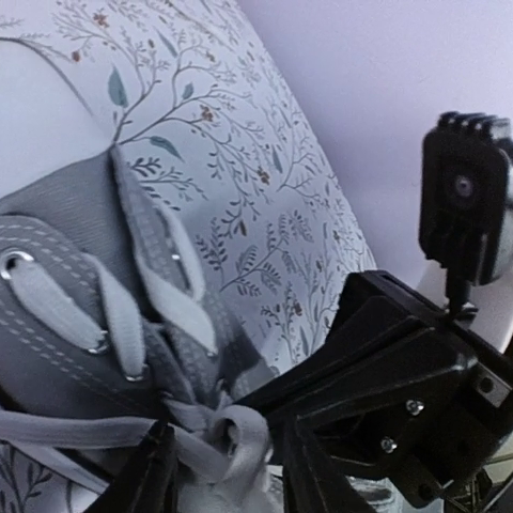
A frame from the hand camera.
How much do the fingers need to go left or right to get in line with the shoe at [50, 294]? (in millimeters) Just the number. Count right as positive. -42
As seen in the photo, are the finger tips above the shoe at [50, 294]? no
